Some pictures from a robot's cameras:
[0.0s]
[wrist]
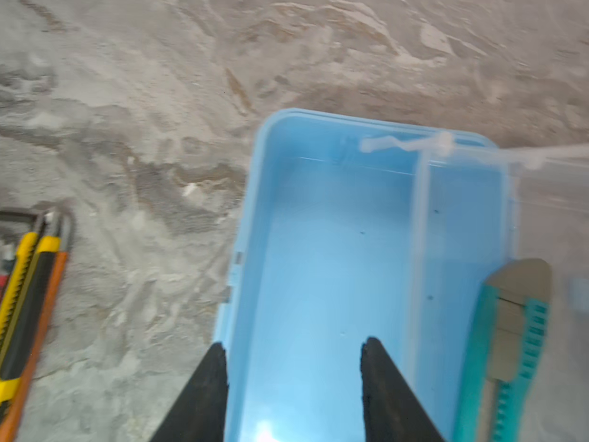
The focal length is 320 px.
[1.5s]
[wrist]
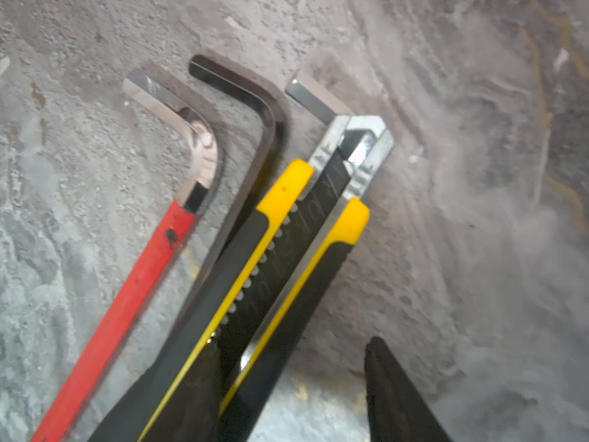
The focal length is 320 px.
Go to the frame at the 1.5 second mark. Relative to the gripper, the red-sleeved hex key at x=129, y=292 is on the left.
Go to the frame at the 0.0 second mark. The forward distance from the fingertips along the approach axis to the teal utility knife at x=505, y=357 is 3.9 centimetres.
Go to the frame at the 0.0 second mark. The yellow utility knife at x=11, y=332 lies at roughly 24.3 centimetres from the camera.
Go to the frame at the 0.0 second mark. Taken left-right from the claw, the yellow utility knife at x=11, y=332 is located 20.8 centimetres to the left.
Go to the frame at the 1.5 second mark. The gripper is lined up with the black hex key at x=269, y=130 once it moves 0.5 centimetres to the left and 5.0 centimetres up.
